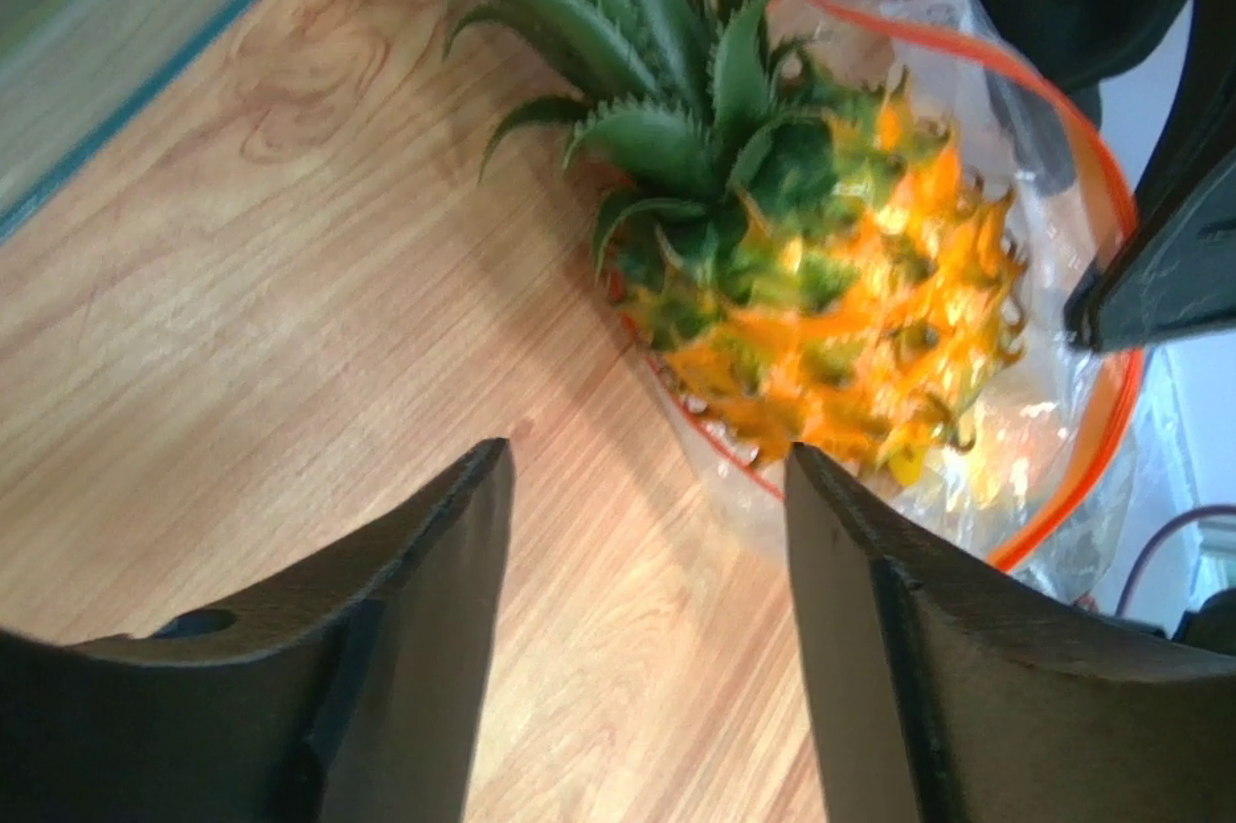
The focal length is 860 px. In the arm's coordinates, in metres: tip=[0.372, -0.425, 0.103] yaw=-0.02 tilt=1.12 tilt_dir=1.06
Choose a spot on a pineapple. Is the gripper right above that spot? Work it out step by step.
Pineapple: at (802, 242)
Spot straight below the gripper: (402, 439)
Gap right in the image ≈ 0.055 m
Gap up in the image ≈ 0.046 m
Image right, in the arm's axes = (cos(yaw), sin(yaw)) = (cos(-0.02), sin(-0.02)) = (1.000, -0.020)
Image up, in the arm's axes = (-sin(yaw), cos(yaw)) = (0.020, 1.000)
Move = gap right × image right + gap up × image up = 0.055 × (1.000, -0.020) + 0.046 × (0.020, 1.000) = (0.056, 0.045) m
New position = tip + move = (0.372, -0.425) + (0.056, 0.045) = (0.428, -0.380) m
Length of the move = √(0.056² + 0.045²) = 0.072 m
Lined up (within 0.02 m)? 0.072 ≥ 0.02, so no
